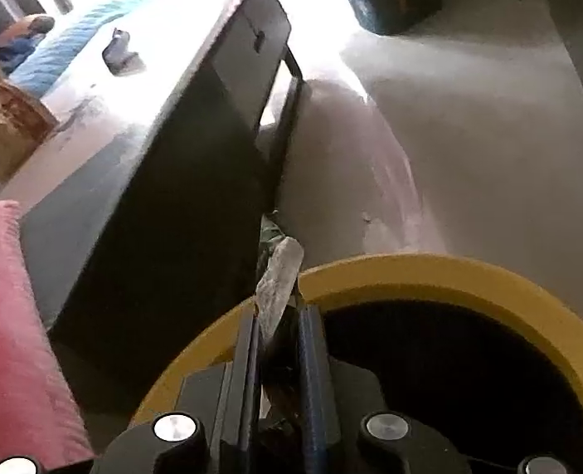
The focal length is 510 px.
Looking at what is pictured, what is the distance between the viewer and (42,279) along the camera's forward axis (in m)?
0.623

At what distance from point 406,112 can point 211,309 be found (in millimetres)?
712

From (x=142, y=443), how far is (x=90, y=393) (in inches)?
22.76

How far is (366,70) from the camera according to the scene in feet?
4.803

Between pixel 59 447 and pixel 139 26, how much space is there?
1365 mm

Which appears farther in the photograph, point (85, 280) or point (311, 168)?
point (311, 168)

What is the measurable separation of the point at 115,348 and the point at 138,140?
1.114ft

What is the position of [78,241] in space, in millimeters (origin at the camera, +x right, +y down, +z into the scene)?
(-288, 9, 651)

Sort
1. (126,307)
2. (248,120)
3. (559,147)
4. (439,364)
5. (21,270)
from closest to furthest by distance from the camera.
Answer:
1. (439,364)
2. (21,270)
3. (126,307)
4. (559,147)
5. (248,120)

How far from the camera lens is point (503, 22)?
1327mm

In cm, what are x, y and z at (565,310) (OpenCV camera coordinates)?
(12.9, 3.6, 21.4)

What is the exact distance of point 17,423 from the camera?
0.271 meters

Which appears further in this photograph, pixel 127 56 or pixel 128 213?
pixel 127 56

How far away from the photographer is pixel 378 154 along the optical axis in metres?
1.183

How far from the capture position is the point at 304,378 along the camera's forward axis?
9.6cm

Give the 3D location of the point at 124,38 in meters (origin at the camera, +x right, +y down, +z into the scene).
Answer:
(-0.405, -0.480, 1.133)

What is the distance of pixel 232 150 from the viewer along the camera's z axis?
3.423ft

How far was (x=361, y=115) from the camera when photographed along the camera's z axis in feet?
4.327

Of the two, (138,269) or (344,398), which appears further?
(138,269)

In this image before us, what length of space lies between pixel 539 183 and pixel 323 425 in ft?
3.150

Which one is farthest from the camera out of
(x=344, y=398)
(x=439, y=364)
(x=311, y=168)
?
(x=311, y=168)

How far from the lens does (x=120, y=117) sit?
91.2 cm

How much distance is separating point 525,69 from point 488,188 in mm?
421
